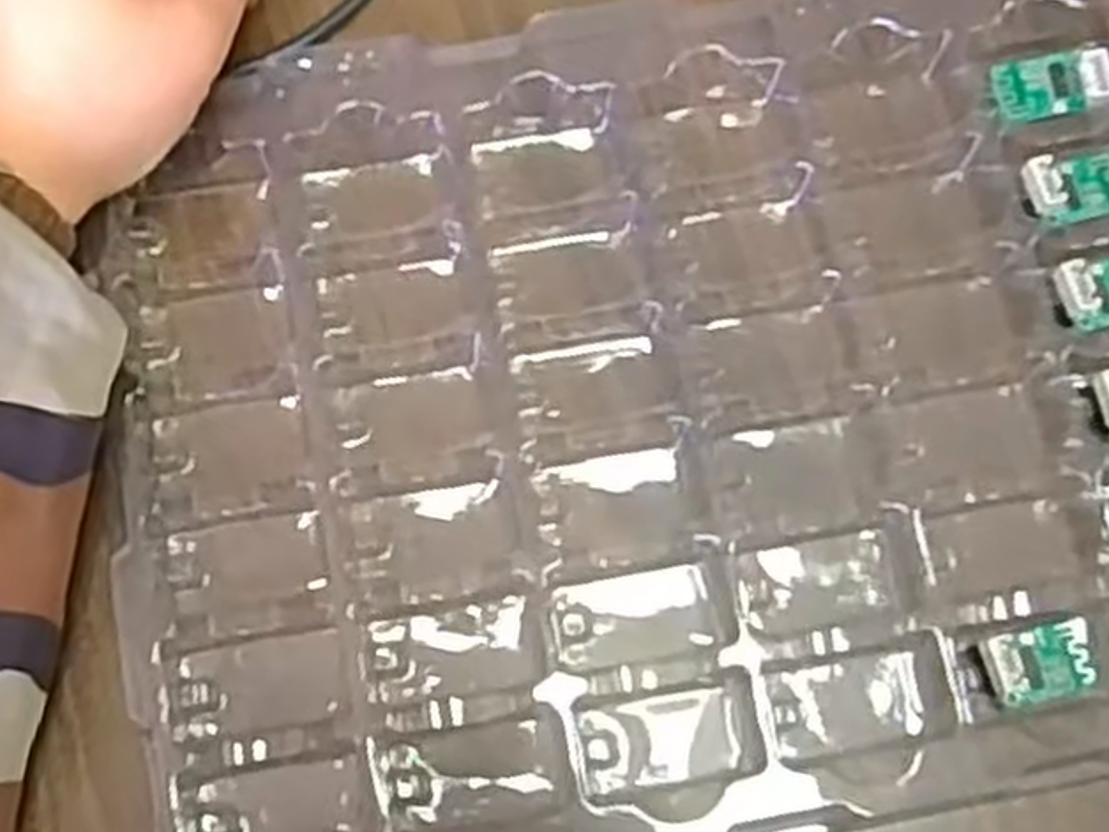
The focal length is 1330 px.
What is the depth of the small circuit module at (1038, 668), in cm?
31.8
